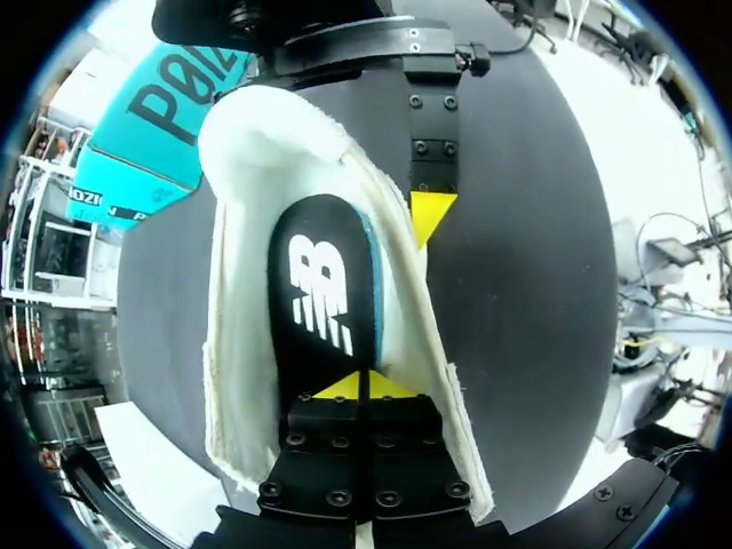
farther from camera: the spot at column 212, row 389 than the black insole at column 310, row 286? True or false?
False.
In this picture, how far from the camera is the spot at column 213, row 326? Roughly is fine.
Roughly 8 cm.
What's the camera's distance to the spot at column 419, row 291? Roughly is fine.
9 cm from the camera.
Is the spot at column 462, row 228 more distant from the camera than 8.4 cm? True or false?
True.
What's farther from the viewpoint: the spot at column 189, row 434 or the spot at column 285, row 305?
The farther one is the spot at column 189, row 434.
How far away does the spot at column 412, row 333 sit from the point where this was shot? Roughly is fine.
Depth: 9 cm.
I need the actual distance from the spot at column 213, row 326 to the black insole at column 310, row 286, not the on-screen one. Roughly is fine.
Approximately 5 cm.
